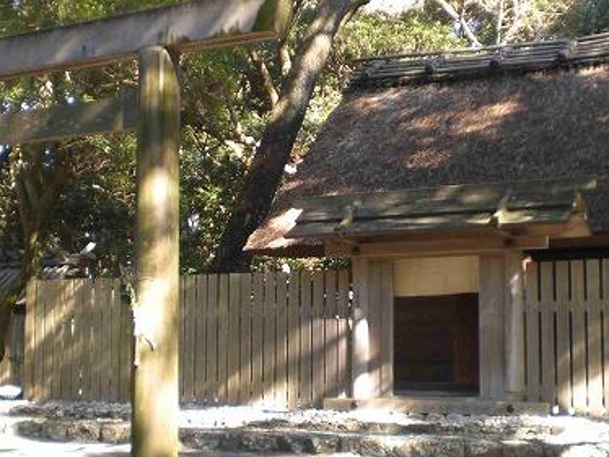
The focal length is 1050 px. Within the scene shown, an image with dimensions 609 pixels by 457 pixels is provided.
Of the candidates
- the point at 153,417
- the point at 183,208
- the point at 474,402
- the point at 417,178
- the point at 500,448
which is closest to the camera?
the point at 153,417

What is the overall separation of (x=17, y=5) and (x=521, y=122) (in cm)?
780

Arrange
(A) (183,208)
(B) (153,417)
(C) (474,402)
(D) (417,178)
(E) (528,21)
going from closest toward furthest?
(B) (153,417) → (C) (474,402) → (D) (417,178) → (A) (183,208) → (E) (528,21)

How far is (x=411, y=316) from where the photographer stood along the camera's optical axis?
61.5ft

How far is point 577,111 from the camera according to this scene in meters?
15.7

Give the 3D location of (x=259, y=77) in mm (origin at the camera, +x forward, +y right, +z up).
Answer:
(24496, -1041, 3514)

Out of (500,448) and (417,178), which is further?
(417,178)

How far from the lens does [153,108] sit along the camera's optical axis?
228 inches

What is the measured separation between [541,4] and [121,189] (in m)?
14.6

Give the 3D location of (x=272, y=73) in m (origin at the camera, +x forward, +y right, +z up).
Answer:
(25.52, -0.77, 3.74)

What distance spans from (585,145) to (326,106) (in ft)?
39.6

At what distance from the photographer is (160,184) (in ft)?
18.8

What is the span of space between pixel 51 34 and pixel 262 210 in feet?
38.5

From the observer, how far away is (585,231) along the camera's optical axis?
512 inches

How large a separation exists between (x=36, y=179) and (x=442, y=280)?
323 inches

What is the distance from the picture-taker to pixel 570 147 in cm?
1501

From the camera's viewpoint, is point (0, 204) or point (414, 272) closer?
point (414, 272)

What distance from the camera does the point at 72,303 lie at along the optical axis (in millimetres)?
15391

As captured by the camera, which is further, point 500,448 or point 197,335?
point 197,335

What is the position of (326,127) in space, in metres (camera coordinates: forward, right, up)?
(17.64, 0.37, 1.68)

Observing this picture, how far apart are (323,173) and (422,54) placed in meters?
3.41

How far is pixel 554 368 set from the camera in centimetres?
1261

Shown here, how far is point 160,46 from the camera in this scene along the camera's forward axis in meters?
5.94
